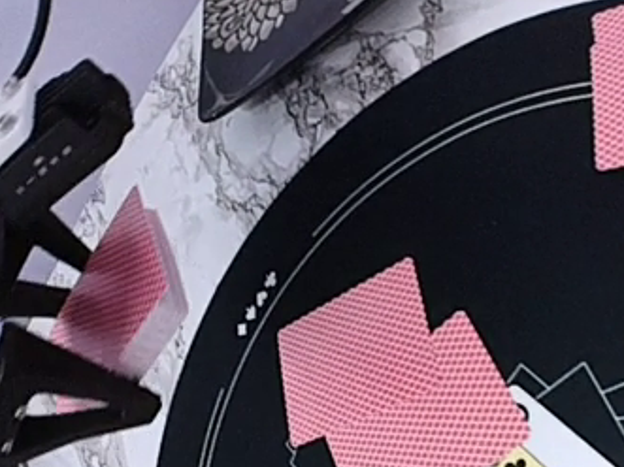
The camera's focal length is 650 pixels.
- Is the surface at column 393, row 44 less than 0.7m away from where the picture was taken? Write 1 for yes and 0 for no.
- 1
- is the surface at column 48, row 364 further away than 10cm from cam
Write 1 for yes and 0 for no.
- 1
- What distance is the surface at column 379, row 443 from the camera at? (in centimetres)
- 26.6cm
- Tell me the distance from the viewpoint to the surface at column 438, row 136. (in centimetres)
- 30.3cm
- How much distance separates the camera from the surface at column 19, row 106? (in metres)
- 0.186m
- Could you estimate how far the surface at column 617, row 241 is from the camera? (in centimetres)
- 22.0cm
